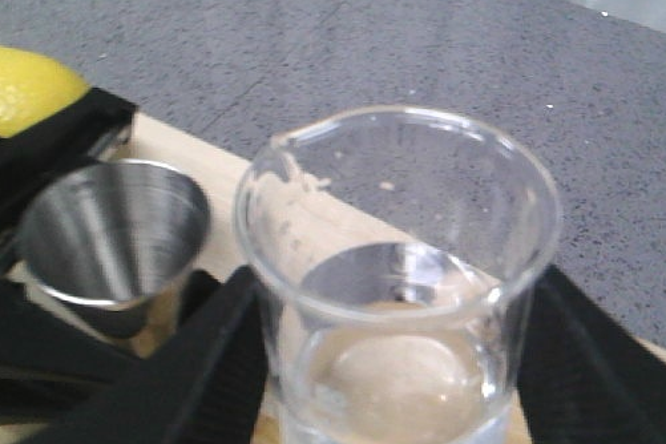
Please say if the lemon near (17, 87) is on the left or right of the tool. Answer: Left
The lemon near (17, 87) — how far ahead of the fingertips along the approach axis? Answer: 0.165 meters
